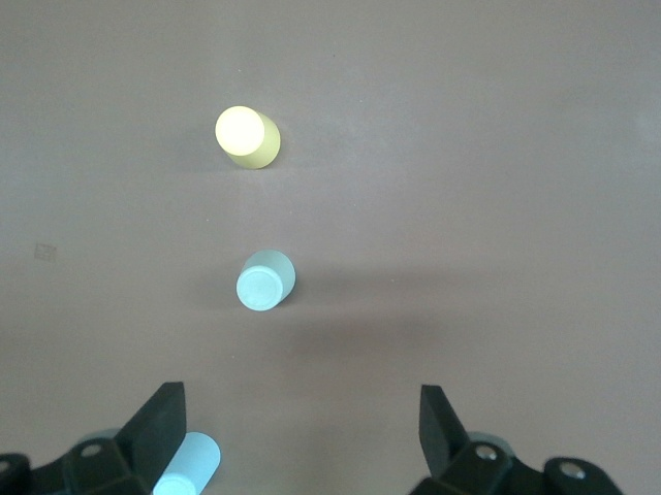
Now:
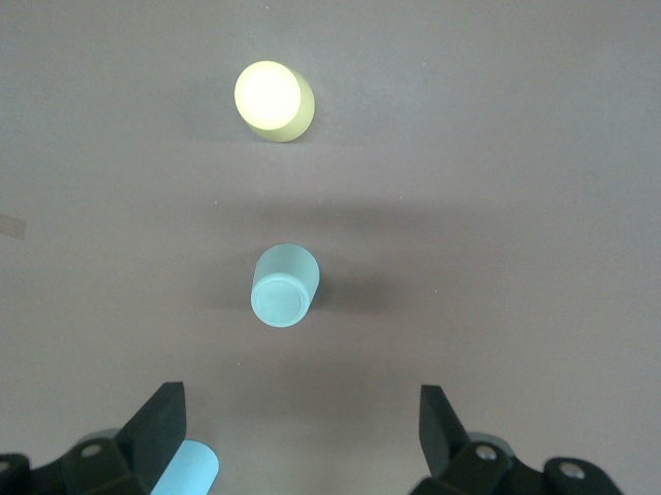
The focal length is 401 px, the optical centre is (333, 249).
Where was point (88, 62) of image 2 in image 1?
[106, 120]
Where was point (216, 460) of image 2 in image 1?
[218, 450]
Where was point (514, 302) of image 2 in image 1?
[460, 285]
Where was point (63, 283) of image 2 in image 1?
[85, 296]
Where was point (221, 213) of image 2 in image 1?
[212, 229]
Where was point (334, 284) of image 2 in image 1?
[308, 281]
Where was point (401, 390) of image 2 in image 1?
[374, 371]
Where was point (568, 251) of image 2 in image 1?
[498, 238]
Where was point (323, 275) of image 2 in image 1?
[298, 274]
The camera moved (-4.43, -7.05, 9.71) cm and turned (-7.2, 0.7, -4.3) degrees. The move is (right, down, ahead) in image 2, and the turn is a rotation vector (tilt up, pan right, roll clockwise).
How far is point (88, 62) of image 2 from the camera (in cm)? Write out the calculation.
Same point in image 1: (106, 120)
Lens distortion: small
With the camera's turn undone = (106, 120) rotated by (7.2, -0.7, 4.3) degrees = (100, 42)
Parallax in y = 42 - 62 = -20 px
Pixels from centre = 42 - 249 = -207 px
Depth = (focal length · move down - pixels from centre · move ahead) / parallax = (401 · (-7.05) - (-207) · 9.71) / (-20) = (-2827.05 - (-2009.97)) / (-20) = -817.08 / (-20) = 40.9 cm
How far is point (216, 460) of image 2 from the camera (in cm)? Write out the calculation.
Same point in image 1: (218, 450)
Lens distortion: small
With the camera's turn undone = (218, 450) rotated by (7.2, -0.7, 4.3) degrees = (206, 382)
Parallax in y = 382 - 460 = -78 px
Pixels from centre = 382 - 249 = 133 px
Depth = (focal length · move down - pixels from centre · move ahead) / parallax = (401 · (-7.05) - 133 · 9.71) / (-78) = (-2827.05 - 1291.43) / (-78) = -4118.48 / (-78) = 52.8 cm
